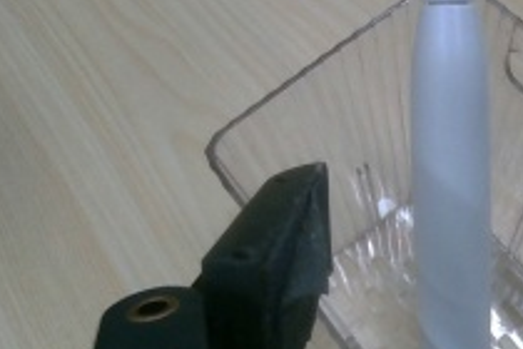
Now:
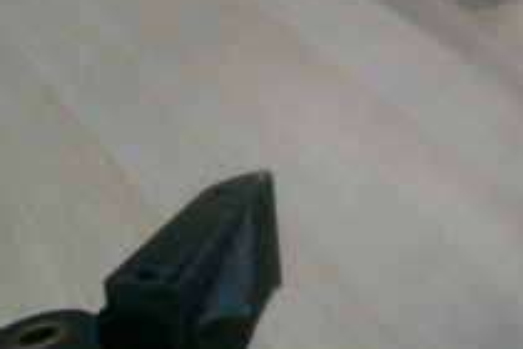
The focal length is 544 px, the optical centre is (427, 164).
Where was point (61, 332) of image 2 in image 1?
on the gripper
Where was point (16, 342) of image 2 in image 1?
on the gripper
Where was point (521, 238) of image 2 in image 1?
out of view
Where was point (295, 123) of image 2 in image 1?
out of view
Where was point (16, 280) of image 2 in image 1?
out of view
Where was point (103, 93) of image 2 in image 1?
out of view
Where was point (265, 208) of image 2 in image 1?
on the gripper
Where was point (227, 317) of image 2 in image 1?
on the gripper
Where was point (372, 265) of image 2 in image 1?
out of view
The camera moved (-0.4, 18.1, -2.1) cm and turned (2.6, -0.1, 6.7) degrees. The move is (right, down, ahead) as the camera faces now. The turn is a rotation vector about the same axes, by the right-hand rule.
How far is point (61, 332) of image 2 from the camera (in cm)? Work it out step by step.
Same point in image 1: it moves with the camera, so can't triangulate
Depth by eye ≈ 6.2 cm
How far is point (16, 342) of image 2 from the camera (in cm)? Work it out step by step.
Same point in image 1: it moves with the camera, so can't triangulate
Depth by eye ≈ 6.0 cm
